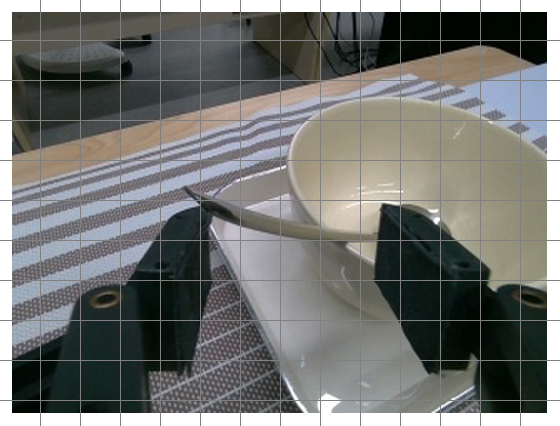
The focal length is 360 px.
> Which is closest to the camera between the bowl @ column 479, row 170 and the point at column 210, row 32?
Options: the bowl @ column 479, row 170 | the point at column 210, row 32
the bowl @ column 479, row 170
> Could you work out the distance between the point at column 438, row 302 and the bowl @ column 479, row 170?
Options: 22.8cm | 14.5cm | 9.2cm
14.5cm
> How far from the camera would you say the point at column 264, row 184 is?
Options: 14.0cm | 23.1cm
23.1cm
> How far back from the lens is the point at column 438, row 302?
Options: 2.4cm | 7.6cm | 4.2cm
7.6cm
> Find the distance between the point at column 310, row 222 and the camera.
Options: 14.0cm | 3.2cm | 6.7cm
14.0cm
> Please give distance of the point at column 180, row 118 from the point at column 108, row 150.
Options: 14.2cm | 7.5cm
7.5cm
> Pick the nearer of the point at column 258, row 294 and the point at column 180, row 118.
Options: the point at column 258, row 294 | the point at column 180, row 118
the point at column 258, row 294
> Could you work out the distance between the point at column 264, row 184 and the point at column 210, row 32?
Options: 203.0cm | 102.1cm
203.0cm
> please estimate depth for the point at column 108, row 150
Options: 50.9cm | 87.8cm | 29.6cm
29.6cm
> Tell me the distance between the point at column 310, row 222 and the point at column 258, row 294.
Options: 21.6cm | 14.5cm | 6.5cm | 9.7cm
6.5cm
